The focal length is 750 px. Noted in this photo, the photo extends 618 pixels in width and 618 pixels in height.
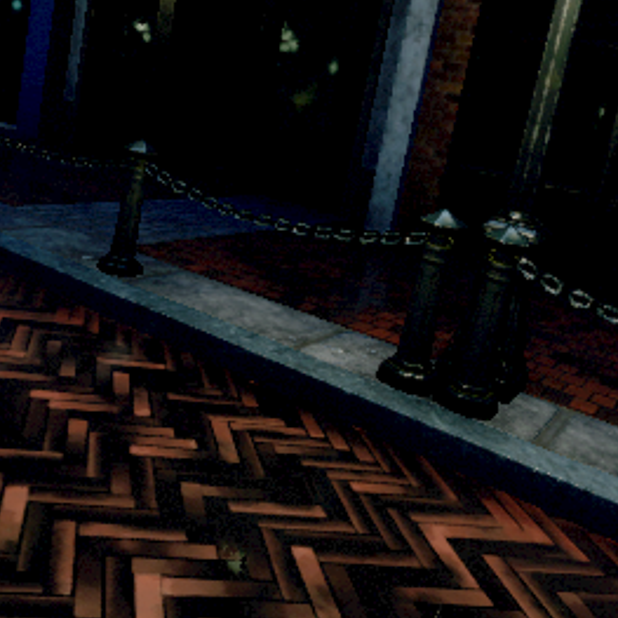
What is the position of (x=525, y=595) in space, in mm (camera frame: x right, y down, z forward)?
(670, 895, 2679)

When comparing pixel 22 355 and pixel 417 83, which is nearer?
pixel 22 355

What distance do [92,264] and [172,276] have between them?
525mm

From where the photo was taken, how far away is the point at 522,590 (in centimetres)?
270

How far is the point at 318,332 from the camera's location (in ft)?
14.4

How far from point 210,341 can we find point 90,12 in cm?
799

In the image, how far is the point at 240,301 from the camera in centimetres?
464

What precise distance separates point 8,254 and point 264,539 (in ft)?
9.63

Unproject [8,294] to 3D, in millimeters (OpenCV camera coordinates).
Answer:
(-1800, -99, 4305)

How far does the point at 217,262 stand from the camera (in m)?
5.57

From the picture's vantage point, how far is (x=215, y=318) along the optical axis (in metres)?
4.20

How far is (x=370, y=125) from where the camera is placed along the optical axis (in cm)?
842

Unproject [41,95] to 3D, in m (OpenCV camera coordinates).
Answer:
(-3.97, -3.17, 10.35)

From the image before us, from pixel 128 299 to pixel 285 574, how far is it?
2171 millimetres

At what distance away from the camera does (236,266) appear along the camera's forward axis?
5544 mm

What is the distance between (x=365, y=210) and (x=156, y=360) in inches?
200

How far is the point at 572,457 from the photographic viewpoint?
3.47 meters

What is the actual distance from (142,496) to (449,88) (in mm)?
6219

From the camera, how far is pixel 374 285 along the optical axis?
587 cm
